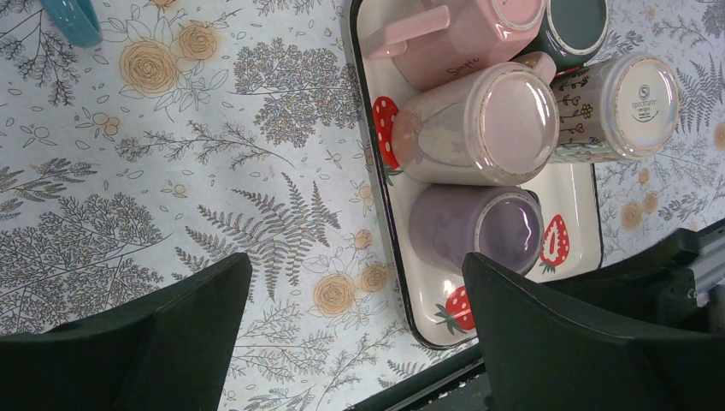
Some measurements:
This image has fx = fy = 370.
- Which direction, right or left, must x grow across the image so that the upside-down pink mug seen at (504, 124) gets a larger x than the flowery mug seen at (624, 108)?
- Left
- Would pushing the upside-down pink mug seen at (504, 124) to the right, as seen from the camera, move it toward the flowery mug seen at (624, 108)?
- Yes
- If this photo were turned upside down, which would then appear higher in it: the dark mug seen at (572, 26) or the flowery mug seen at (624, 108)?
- The flowery mug
